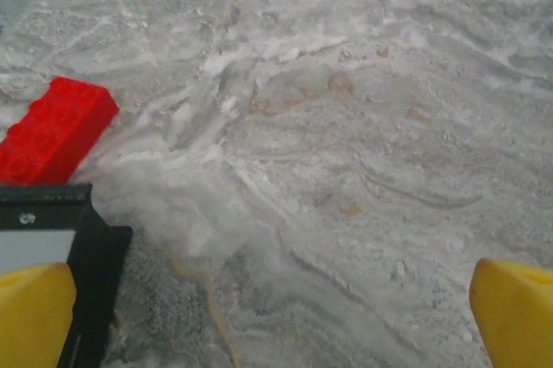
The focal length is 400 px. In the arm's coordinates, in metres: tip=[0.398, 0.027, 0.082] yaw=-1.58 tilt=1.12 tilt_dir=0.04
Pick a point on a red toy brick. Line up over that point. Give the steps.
Red toy brick: pixel (49, 129)
Spot straight below the gripper: (285, 342)
Gap right in the picture ≈ -0.110 m
Gap up in the picture ≈ 0.089 m
Picture right, in the arm's axes = (cos(yaw), sin(yaw)) = (cos(-1.58), sin(-1.58)) = (-0.009, -1.000)
Picture up, in the arm's axes = (-sin(yaw), cos(yaw)) = (1.000, -0.009)
Move = gap right · picture right + gap up · picture up = -0.110 · (-0.009, -1.000) + 0.089 · (1.000, -0.009) = (0.090, 0.109) m
New position = tip + move = (0.398, 0.027) + (0.090, 0.109) = (0.488, 0.136) m
Length of the move = √(0.090² + 0.109²) = 0.141 m
Lined up to begin with (within 0.02 m)? 0.141 ≥ 0.02, so no
